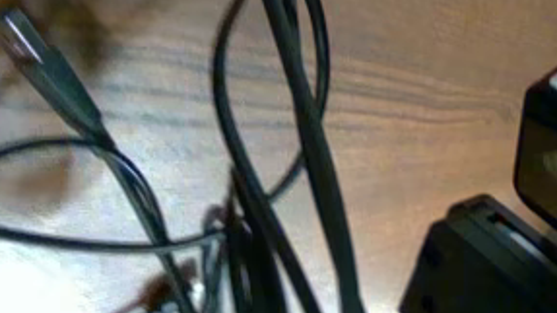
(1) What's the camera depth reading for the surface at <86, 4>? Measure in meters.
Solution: 0.185 m.
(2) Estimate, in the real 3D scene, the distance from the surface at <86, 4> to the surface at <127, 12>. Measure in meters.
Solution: 0.015 m.
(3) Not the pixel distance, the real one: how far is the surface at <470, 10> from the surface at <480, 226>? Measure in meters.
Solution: 0.231 m.
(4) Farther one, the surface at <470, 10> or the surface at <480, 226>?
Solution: The surface at <470, 10>.
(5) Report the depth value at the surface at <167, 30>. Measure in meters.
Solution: 0.211 m.
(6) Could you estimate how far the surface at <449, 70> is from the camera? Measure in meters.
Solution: 0.385 m.
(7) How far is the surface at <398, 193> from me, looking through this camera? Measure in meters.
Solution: 0.412 m.
